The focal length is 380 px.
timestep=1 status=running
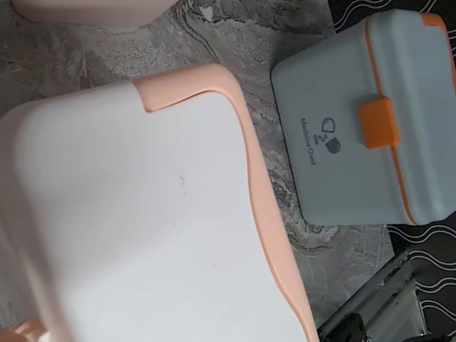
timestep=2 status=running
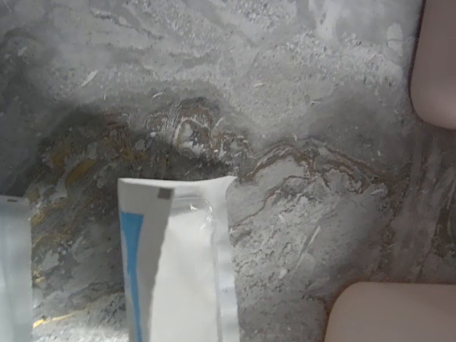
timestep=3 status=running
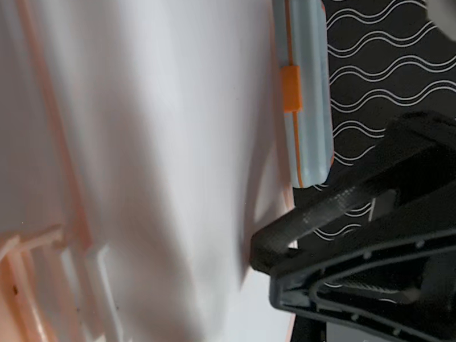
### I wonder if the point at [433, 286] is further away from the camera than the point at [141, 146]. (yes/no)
Yes

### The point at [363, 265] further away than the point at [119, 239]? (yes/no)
Yes

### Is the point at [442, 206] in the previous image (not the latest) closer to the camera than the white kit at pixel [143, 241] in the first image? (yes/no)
No

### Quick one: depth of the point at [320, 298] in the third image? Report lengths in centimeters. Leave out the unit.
14.3

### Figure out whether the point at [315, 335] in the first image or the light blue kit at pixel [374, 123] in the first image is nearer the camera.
point at [315, 335] in the first image

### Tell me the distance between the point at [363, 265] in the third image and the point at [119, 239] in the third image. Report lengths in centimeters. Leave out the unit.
8.0

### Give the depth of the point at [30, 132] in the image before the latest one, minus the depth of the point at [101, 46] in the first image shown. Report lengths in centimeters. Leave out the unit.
-22.0

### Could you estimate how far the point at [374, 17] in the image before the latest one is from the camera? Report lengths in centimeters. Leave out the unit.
21.3

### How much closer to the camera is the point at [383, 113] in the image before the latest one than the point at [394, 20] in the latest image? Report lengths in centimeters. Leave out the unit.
41.8

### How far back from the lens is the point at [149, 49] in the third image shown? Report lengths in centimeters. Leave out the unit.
8.5

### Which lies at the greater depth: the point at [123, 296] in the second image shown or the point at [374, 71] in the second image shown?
point at [374, 71] in the second image shown

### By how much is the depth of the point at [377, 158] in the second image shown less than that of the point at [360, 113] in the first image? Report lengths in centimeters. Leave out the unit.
22.4

